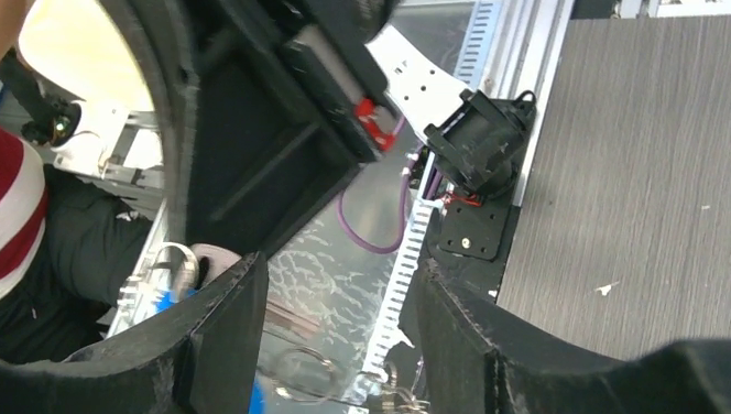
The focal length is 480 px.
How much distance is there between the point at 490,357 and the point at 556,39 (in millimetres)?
611

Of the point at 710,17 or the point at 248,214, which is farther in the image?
the point at 710,17

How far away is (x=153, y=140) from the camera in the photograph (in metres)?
0.90

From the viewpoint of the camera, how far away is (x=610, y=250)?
0.49 metres

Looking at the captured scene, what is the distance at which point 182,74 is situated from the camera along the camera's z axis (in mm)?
140

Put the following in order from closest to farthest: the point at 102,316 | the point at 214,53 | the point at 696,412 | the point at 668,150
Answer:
the point at 696,412 → the point at 214,53 → the point at 668,150 → the point at 102,316

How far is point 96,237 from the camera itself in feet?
2.81

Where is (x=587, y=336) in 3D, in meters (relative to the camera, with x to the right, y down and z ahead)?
(0.218, 0.127, 0.472)

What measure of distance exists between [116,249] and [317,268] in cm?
43.5

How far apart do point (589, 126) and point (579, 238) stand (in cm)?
13.2

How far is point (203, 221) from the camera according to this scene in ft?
0.49

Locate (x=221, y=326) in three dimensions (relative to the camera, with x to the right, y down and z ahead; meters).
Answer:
(-0.029, 0.024, 0.094)

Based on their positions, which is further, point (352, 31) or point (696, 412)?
point (352, 31)

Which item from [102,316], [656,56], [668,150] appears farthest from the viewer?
[102,316]

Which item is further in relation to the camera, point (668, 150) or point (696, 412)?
point (668, 150)

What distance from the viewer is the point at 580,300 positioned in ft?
1.59

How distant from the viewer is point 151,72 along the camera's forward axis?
0.509 feet

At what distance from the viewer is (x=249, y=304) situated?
0.12m

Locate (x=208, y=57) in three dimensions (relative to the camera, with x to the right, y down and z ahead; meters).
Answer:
(-0.046, -0.044, 0.137)

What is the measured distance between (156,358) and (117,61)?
6.004 feet

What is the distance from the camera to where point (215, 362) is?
8.9 cm

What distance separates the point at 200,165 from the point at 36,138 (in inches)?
36.99

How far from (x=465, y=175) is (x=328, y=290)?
0.26 metres
